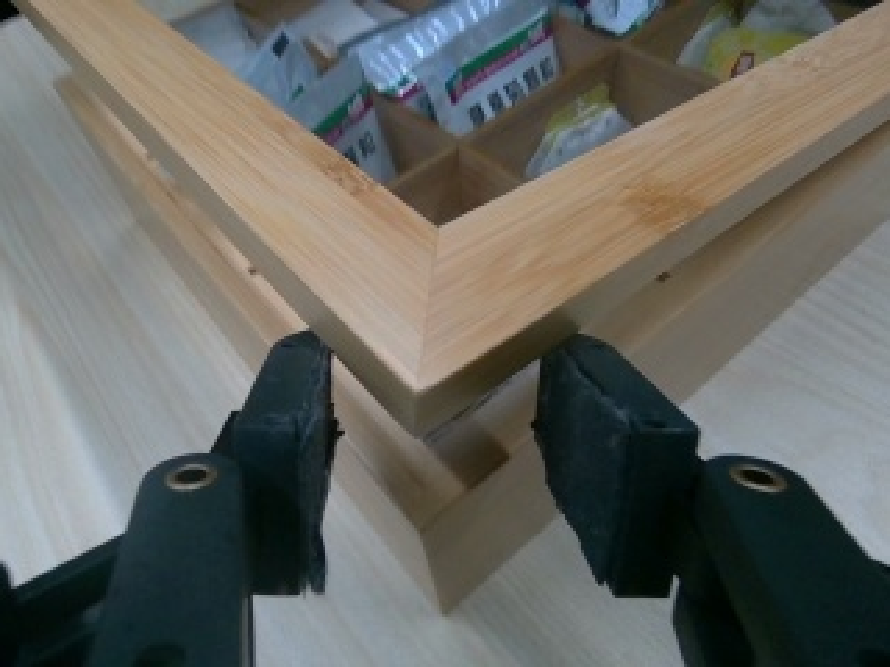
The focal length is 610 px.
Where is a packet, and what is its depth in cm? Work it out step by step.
Position in the image: (332, 106)
Opposite edges: (320, 82), (393, 165)
Apparent size = √((393 − 320)² + (165 − 82)²) = 111 px
Real size ≈ 3.5 cm
Depth = focal length × real size ÷ apparent size = 610 × 3.5 ÷ 111 = 19.2 cm
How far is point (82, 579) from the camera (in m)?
0.060
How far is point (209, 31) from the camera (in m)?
0.244
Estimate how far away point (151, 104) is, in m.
0.124
